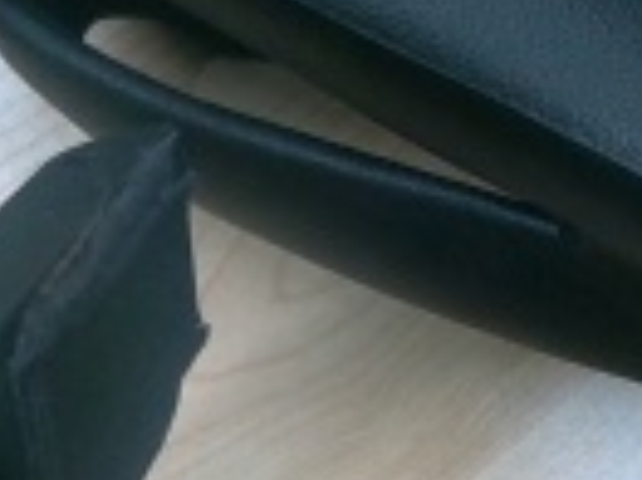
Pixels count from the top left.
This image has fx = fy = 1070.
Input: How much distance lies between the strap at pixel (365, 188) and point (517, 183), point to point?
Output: 0.023 m.
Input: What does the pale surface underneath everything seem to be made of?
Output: It looks like light-coloured wood or a wood-effect laminate with visible grain.
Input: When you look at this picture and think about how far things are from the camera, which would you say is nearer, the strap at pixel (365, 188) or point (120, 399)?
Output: Point (120, 399).
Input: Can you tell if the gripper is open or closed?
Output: Not clear from this view
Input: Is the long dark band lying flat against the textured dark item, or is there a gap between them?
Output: There is a gap between them, with the pale surface showing through.
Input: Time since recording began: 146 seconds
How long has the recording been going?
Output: 146 seconds
